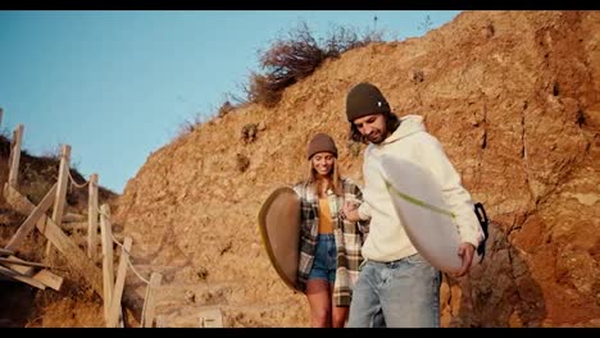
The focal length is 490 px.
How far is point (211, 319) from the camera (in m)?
4.145
